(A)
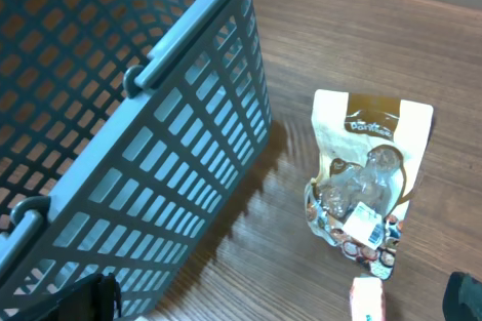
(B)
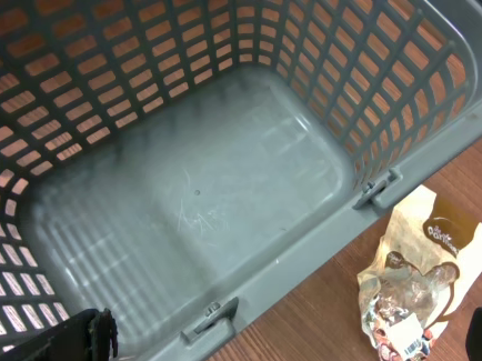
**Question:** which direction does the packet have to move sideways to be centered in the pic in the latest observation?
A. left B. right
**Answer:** A

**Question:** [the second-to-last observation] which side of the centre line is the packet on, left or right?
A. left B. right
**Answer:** B

